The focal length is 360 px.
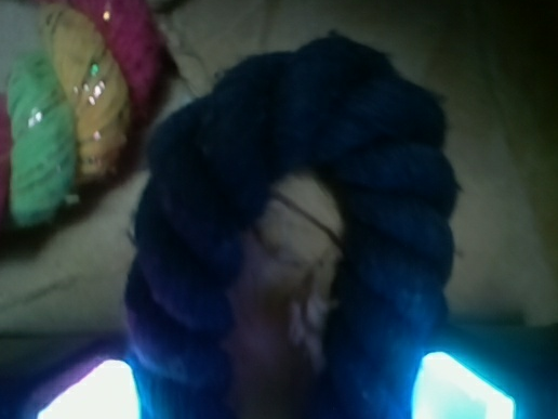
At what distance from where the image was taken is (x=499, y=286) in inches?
2.75

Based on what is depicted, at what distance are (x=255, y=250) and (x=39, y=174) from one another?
3.5cm

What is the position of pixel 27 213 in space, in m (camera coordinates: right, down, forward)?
(-0.036, 0.000, 0.048)

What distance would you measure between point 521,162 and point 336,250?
4.2 cm

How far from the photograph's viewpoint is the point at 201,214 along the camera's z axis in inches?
2.03

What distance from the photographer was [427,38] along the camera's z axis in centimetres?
6.7

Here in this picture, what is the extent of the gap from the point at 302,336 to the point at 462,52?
0.061 meters

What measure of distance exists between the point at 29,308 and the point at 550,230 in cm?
10.0

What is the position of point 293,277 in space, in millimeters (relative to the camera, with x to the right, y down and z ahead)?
(3, 12, 64)

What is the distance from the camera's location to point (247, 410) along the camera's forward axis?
0.201 feet

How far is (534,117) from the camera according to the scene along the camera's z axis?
2.82 inches

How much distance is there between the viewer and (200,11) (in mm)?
59

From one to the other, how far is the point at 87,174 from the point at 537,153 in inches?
3.30

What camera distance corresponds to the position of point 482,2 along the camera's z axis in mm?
69

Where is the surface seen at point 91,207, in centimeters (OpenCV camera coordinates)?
(-3.1, -0.1, 5.7)

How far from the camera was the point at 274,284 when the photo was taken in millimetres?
63

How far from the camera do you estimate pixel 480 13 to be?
0.069 meters

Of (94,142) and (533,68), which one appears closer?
(94,142)

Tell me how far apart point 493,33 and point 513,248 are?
0.042 m
